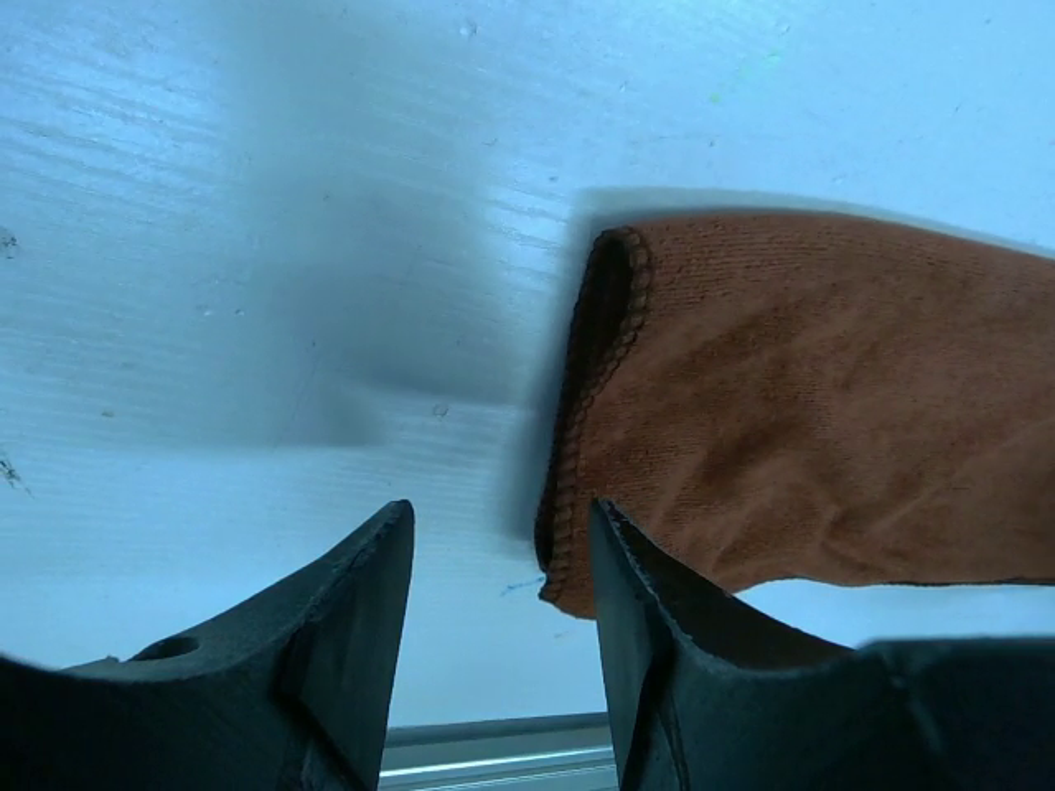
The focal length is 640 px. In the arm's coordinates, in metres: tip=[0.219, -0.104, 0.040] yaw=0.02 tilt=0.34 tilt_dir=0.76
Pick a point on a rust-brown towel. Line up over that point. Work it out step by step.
Rust-brown towel: pixel (811, 396)
Where the gripper would land: (479, 434)
Offset right in the image ≈ 0.096 m
Offset up in the image ≈ 0.000 m
Image right, in the arm's axes = (cos(yaw), sin(yaw)) = (cos(0.02), sin(0.02)) = (1.000, 0.020)
Image up, in the arm's axes = (-sin(yaw), cos(yaw)) = (-0.020, 1.000)
Move = offset right * image right + offset up * image up = 0.096 * (1.000, 0.020) + 0.000 * (-0.020, 1.000) = (0.096, 0.002) m
New position = tip + move = (0.219, -0.104) + (0.096, 0.002) = (0.315, -0.102) m
Length of the move = sqrt(0.096^2 + 0.002^2) = 0.096 m
Lined up to begin with (within 0.02 m)? 0.096 >= 0.02, so no
